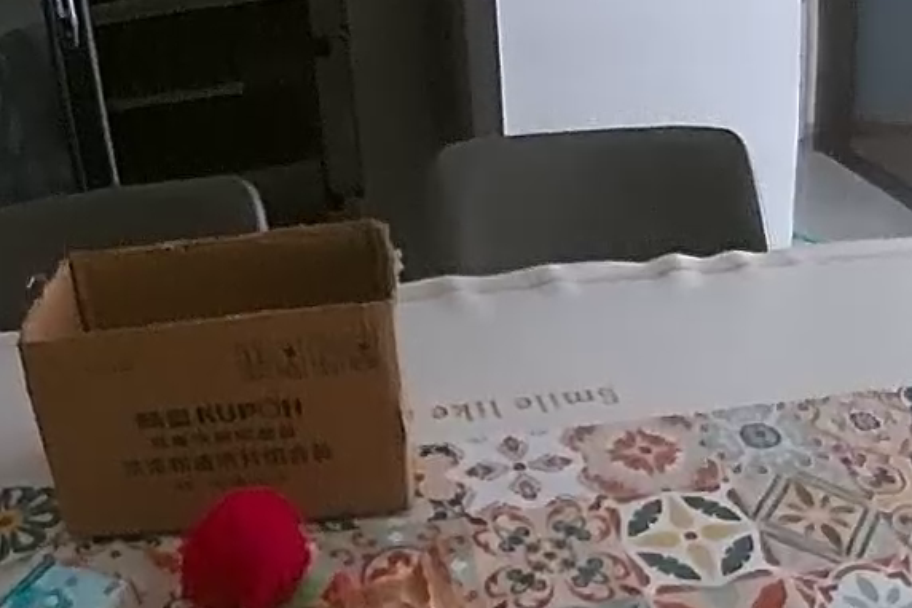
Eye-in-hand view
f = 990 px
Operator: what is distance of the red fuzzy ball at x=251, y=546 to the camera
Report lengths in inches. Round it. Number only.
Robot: 21
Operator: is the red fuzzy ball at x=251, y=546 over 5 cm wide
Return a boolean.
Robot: true
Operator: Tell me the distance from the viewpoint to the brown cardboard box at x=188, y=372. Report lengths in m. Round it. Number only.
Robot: 0.57
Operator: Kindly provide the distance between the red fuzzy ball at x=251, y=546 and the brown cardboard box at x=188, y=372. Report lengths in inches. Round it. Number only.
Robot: 4
